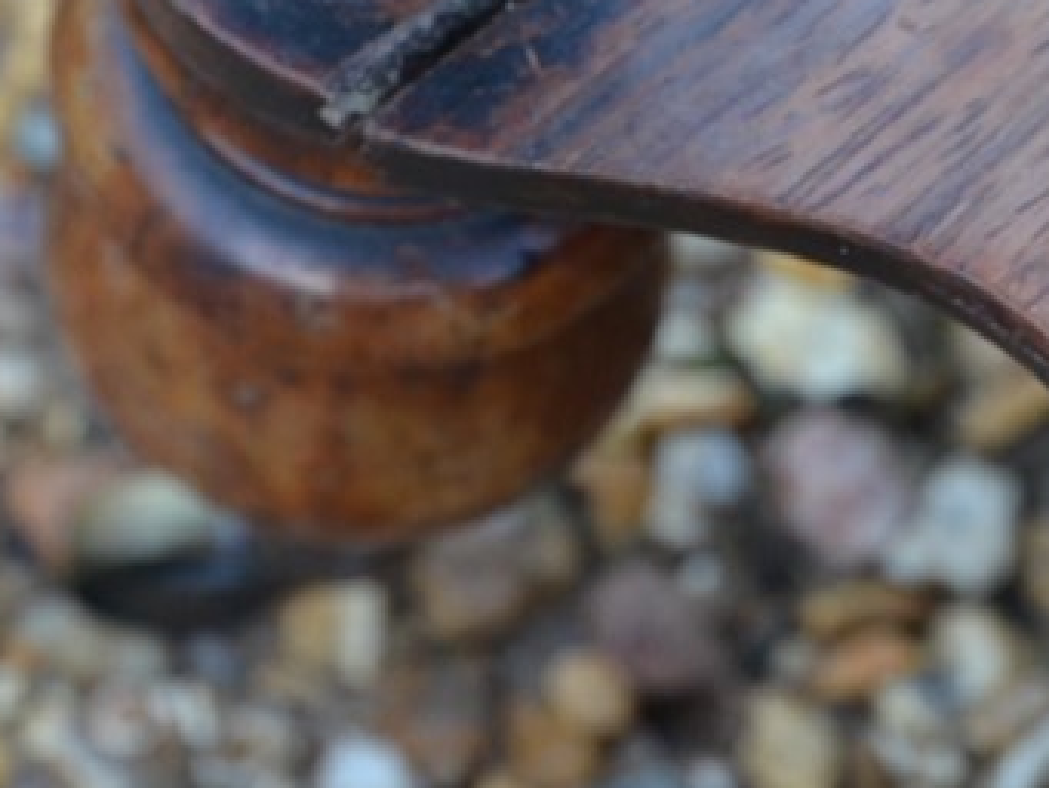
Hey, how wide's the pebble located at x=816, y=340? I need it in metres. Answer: Around 0.011 metres
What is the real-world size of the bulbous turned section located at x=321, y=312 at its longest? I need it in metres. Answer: Around 0.042 metres
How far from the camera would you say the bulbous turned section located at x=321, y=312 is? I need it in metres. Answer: Around 0.349 metres
